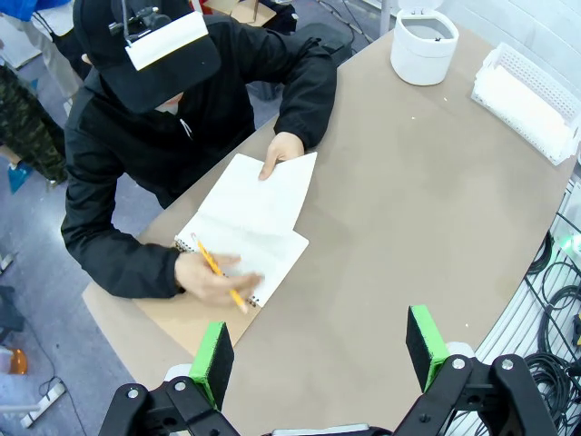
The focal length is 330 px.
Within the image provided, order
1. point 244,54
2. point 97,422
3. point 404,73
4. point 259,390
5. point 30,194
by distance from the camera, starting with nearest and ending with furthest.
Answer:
point 259,390
point 244,54
point 404,73
point 97,422
point 30,194

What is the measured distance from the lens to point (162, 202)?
2.735ft

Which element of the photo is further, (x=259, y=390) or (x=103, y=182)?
(x=103, y=182)

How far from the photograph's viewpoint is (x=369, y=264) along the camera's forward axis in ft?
1.792

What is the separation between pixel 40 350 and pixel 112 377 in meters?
0.547

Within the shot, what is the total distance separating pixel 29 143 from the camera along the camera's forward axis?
1.365 metres

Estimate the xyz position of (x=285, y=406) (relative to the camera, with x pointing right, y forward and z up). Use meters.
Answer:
(-0.006, 0.475, -0.297)

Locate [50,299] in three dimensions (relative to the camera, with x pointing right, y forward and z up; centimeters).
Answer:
(-134.6, 147.6, -43.4)

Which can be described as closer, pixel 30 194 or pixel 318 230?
pixel 318 230

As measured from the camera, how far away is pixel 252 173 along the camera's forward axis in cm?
61.3

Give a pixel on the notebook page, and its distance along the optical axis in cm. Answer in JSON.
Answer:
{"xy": [273, 255], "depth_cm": 56.7}

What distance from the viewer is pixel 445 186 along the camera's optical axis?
0.583m

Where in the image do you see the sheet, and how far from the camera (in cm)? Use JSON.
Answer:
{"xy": [265, 190], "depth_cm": 58.9}

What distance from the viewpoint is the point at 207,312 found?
0.542m

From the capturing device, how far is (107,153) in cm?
53.6

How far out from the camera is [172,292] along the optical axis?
52.6 cm

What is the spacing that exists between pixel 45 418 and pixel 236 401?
1680 mm

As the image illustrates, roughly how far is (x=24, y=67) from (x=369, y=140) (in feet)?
12.091

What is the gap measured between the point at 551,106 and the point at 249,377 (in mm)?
950
